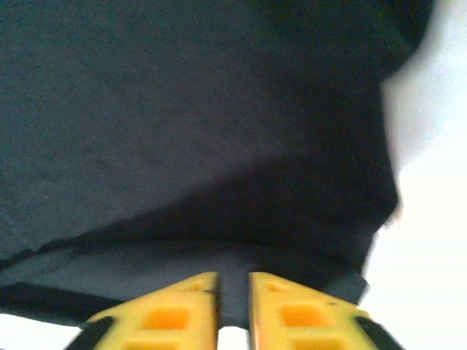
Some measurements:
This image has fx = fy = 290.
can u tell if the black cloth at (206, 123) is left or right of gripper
Left
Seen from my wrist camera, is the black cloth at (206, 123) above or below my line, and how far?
3.4 centimeters up
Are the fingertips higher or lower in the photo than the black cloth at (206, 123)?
Lower
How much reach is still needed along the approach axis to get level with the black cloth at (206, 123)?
7.4 centimeters
